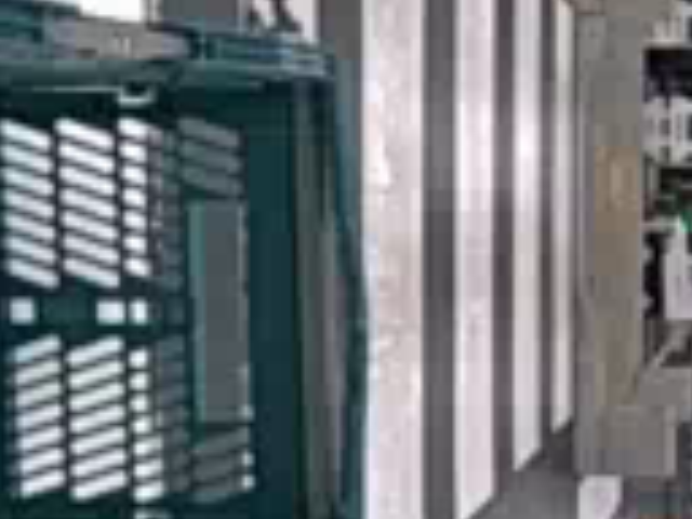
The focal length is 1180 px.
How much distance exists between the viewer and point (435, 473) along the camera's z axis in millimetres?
3816

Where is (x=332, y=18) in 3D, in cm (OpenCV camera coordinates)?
(-1.9, -59.1, 296.9)

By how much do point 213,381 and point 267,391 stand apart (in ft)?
0.100

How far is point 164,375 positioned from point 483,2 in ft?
13.369

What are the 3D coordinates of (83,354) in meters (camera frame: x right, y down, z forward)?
(-0.103, 0.039, 0.516)

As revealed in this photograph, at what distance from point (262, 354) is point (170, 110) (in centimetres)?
10.2

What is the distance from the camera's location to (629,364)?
720.8 cm

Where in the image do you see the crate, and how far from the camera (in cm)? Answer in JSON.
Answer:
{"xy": [2, 24], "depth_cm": 27.6}

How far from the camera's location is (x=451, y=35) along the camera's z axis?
3.985m

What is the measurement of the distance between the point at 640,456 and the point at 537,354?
1.505 meters

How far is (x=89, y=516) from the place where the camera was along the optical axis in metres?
0.511

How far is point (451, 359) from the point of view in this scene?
401.8cm

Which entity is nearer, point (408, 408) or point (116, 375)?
point (116, 375)

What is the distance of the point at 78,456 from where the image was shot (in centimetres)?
51.3

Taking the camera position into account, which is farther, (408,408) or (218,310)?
(408,408)

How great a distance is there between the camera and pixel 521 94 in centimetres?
504.2

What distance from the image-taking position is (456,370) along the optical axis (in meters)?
4.121

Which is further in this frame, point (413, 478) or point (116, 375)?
point (413, 478)
